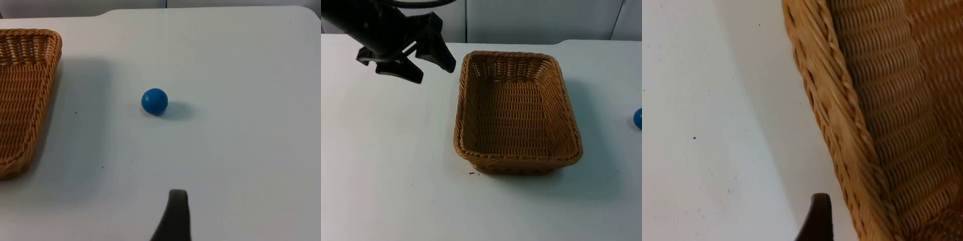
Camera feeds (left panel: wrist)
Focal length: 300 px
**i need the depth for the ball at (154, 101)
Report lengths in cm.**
49.0 cm from the camera.

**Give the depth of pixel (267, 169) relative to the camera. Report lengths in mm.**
Pixel (267, 169) sits about 452 mm away.

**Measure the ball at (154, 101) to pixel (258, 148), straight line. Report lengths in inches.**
7.0 in

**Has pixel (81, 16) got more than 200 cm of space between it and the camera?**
no

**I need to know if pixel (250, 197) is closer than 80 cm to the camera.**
yes

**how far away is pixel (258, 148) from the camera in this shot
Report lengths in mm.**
475 mm.

